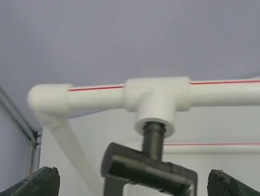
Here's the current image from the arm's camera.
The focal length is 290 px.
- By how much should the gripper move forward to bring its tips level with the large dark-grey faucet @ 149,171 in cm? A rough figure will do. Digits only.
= 5
